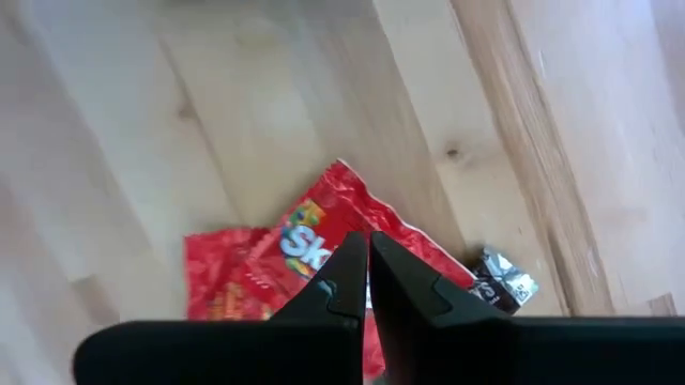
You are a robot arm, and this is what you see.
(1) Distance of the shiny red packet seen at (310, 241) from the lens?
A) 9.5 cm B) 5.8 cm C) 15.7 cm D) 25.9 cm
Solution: C) 15.7 cm
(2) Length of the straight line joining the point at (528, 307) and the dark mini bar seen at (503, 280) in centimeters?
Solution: 2.8 cm
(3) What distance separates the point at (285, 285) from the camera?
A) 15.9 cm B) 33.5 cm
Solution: A) 15.9 cm
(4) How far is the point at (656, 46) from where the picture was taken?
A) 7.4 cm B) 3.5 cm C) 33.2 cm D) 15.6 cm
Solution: D) 15.6 cm
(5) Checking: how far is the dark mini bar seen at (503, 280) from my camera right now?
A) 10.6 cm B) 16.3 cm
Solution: B) 16.3 cm
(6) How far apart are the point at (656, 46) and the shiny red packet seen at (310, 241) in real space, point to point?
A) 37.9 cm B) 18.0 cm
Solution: B) 18.0 cm
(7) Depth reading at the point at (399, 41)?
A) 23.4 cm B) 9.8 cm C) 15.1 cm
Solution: C) 15.1 cm
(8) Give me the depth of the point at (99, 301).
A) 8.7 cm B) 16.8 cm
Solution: B) 16.8 cm
